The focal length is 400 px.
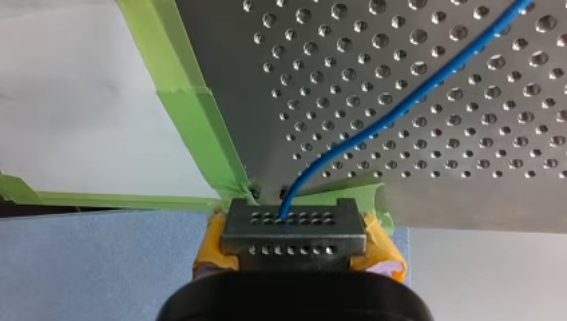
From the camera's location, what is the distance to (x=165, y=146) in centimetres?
34.9

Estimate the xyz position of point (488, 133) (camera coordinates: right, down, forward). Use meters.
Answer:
(0.131, -0.025, 0.261)

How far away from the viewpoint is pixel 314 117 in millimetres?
286

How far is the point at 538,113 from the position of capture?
0.796 feet

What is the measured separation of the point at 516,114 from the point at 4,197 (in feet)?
1.812

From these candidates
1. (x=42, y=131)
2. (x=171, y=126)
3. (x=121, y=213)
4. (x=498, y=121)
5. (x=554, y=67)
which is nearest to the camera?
(x=554, y=67)

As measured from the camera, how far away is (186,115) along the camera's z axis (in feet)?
1.028

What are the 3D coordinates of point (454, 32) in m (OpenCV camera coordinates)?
(0.091, -0.075, 0.219)

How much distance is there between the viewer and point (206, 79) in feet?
0.923

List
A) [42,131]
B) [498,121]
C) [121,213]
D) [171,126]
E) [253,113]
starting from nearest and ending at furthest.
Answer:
1. [498,121]
2. [253,113]
3. [171,126]
4. [42,131]
5. [121,213]

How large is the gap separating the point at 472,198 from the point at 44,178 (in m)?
0.426

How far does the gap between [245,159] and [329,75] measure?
0.115m

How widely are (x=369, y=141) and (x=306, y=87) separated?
62 millimetres

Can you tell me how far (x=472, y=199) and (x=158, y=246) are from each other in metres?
0.342

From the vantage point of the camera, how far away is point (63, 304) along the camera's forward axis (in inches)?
21.45

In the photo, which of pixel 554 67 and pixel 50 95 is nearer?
pixel 554 67

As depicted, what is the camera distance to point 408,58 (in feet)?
0.769

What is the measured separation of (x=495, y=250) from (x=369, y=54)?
404mm

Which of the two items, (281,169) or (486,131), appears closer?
(486,131)

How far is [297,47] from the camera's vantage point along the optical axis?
9.64 inches

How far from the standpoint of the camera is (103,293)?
0.528 metres

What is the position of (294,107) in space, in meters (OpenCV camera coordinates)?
(0.007, -0.045, 0.283)

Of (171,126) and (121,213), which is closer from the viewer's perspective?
(171,126)
